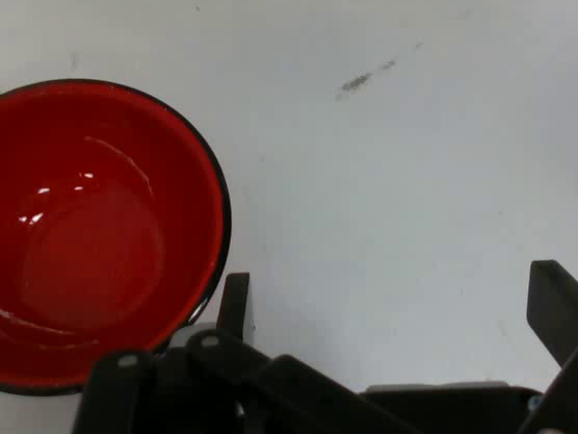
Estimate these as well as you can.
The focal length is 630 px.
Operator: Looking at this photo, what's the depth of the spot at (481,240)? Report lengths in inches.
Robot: 15.1 inches
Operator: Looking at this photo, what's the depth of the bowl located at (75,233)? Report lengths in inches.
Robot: 13.3 inches
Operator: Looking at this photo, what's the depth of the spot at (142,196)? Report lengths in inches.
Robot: 13.3 inches
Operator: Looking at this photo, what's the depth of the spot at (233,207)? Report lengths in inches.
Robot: 15.1 inches
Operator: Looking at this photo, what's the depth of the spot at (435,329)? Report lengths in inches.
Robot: 14.3 inches
